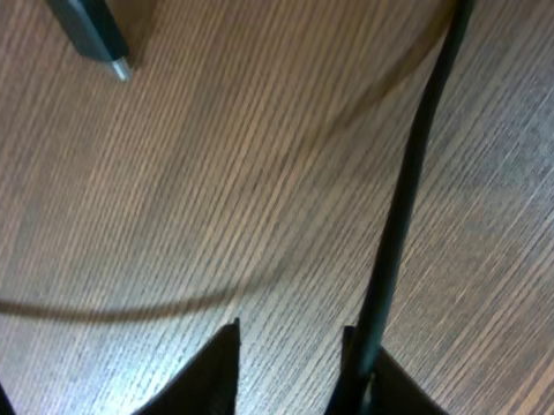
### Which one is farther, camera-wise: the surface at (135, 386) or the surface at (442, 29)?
surface at (135, 386)

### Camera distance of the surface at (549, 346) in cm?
14.2

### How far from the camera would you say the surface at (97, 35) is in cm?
13.1

